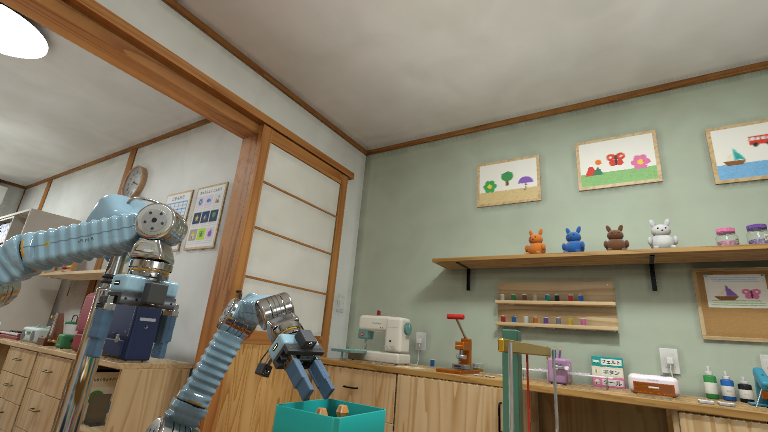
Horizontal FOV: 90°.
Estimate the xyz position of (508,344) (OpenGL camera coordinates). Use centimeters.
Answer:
(11.3, -11.7, -35.3)

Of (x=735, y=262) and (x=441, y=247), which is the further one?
(x=441, y=247)

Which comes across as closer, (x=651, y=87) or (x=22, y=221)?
(x=651, y=87)

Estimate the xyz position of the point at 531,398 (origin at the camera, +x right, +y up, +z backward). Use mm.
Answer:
(718, -889, -1892)

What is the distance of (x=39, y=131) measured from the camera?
3352 millimetres

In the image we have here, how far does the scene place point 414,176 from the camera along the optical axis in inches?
113.74

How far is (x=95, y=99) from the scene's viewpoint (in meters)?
2.788

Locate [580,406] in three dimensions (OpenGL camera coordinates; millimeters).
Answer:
(962, -933, -1903)

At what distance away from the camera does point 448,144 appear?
2.816m

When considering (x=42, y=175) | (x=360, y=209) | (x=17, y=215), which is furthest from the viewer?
(x=42, y=175)

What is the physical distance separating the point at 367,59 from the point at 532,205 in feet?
4.246

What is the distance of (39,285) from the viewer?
10.751 ft

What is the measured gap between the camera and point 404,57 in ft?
6.969

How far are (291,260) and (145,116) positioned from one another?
174.1 centimetres

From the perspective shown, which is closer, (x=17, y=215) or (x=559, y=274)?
(x=559, y=274)

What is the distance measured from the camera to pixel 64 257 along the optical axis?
0.673m

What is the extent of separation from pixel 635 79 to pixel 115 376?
3.303 m

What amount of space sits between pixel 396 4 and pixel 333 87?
2.478 ft

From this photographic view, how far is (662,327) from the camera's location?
1849 mm

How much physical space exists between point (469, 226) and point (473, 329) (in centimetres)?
64.6

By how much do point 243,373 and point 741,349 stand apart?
2293 millimetres

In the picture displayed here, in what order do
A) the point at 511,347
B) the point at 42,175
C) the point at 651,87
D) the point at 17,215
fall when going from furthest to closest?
the point at 42,175
the point at 17,215
the point at 651,87
the point at 511,347

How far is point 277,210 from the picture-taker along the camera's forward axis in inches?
89.88
